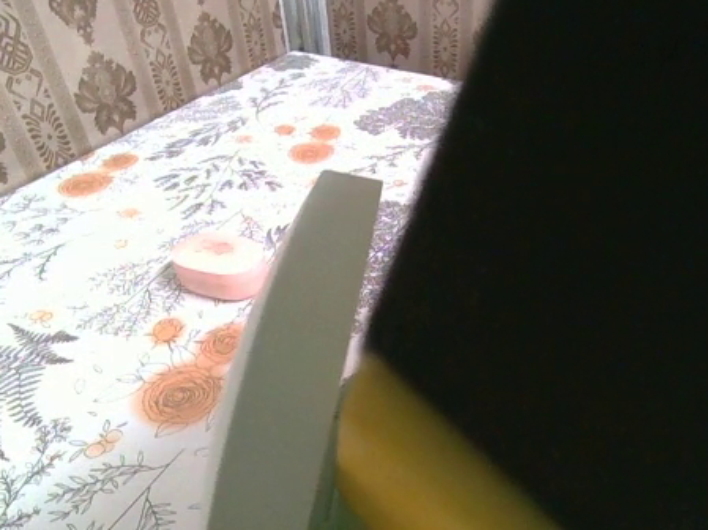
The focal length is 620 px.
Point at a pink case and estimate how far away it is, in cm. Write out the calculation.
Location: (218, 265)
Edge pixels: (212, 297), (226, 234)
Size in pixels = sqrt((226 - 212)^2 + (297 - 234)^2) = 65 px
True size: about 4.2 cm
Distance = focal length * true size / size in pixels = 620 * 4.2 / 65 = 40.1 cm
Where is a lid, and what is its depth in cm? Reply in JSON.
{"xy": [278, 407], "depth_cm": 5.4}
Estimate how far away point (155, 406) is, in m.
0.32
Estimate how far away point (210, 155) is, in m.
0.53
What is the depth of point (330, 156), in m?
0.53
